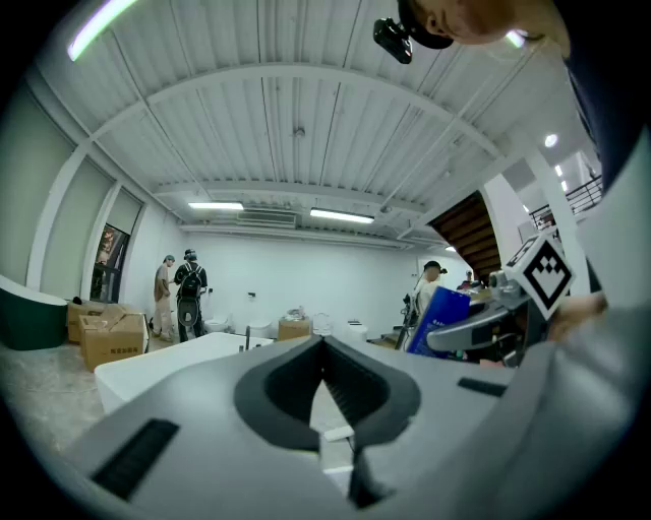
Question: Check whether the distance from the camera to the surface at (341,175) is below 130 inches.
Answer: Yes.

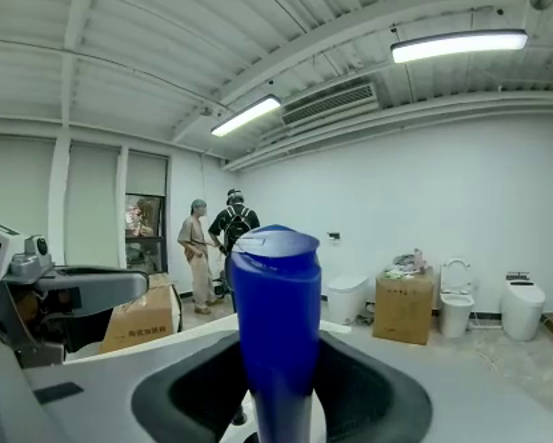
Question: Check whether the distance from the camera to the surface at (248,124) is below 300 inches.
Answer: Yes.

